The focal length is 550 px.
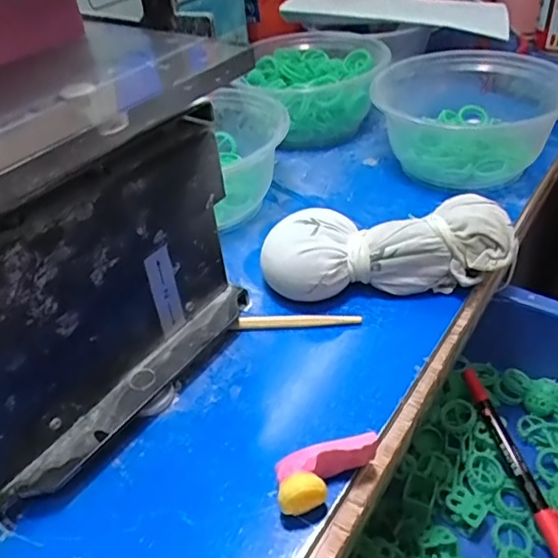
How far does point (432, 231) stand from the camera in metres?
0.290

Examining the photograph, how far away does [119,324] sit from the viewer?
0.247 metres

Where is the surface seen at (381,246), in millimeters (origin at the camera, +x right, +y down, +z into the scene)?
(55, -18, 295)

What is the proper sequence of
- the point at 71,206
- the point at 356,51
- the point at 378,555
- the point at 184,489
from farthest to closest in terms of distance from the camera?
1. the point at 356,51
2. the point at 378,555
3. the point at 184,489
4. the point at 71,206

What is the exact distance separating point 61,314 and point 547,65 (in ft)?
1.170

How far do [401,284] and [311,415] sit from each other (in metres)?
0.093

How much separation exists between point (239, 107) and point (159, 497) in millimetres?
286

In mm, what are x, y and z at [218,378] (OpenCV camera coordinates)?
(-31, 51, 280)

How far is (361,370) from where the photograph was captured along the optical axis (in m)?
0.274

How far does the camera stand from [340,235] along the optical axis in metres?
0.308

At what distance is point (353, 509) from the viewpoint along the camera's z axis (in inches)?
8.90

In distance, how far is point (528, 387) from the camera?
39.3cm

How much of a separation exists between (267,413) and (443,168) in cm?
22.2

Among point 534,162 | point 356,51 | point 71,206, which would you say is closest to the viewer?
point 71,206

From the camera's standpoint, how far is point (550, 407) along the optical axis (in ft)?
1.256

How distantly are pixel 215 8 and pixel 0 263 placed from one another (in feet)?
1.094

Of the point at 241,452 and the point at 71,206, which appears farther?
the point at 241,452

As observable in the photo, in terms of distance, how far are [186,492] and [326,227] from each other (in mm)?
156

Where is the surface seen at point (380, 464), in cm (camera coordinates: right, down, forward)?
(4.4, 8.1, 24.0)

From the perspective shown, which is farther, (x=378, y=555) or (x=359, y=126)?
(x=359, y=126)

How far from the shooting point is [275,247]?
0.304m

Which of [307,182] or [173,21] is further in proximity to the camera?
[307,182]

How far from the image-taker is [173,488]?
23.4 cm
